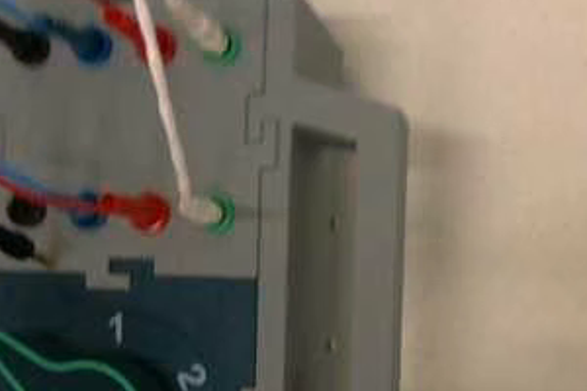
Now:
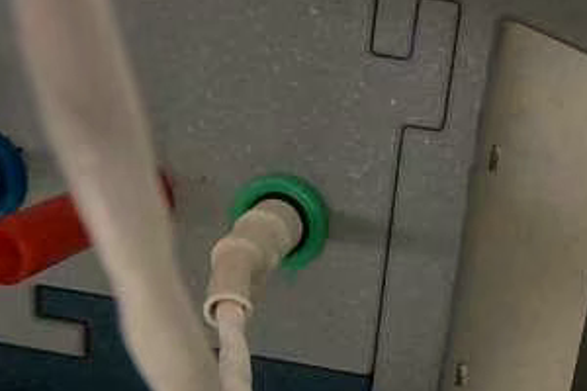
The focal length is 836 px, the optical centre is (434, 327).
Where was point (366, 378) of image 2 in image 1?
[255, 281]
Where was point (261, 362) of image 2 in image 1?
[207, 281]
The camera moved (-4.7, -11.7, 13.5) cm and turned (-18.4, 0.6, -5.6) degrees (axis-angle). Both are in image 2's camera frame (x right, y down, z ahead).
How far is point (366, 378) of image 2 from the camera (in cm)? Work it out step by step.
Match in image 1: (255, 281)
Lens distortion: small
Corrected for the turn = (255, 281) rotated by (18.4, -0.6, 5.6) degrees = (251, -23)
Shift in y = -23 - 378 = -401 px
Pixels from centre = -23 - 327 = -350 px
Depth = (focal length × move down - pixels from centre × move ahead) / shift = (836 × (-11.7) - (-350) × 13.5) / (-401) = (-9781.2 - (-4725)) / (-401) = -5056.2 / (-401) = 12.6 cm
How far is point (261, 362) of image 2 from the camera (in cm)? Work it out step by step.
Match in image 1: (207, 281)
Lens distortion: small
Corrected for the turn = (207, 281) rotated by (18.4, -0.6, 5.6) degrees = (199, -29)
Shift in y = -29 - 362 = -391 px
Pixels from centre = -29 - 327 = -356 px
Depth = (focal length × move down - pixels from centre × move ahead) / shift = (836 × (-11.7) - (-356) × 13.5) / (-391) = (-9781.2 - (-4806)) / (-391) = -4975.2 / (-391) = 12.7 cm
